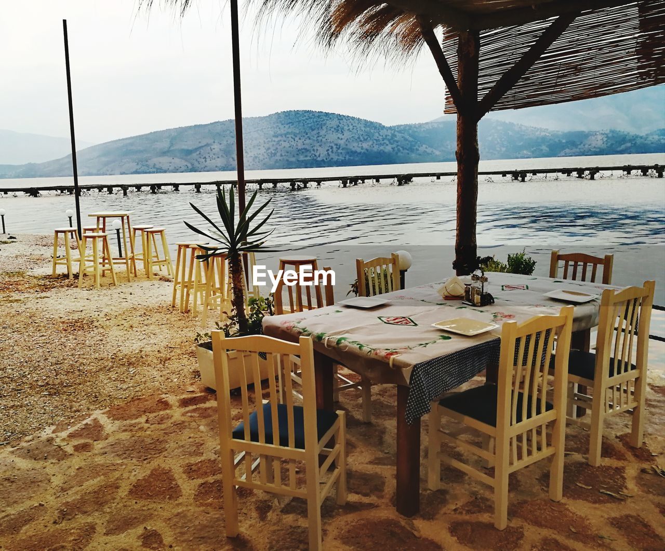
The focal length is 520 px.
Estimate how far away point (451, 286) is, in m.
2.549
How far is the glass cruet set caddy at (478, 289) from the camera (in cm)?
245.5
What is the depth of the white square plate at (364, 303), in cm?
251.6
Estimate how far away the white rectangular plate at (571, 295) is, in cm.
246.7
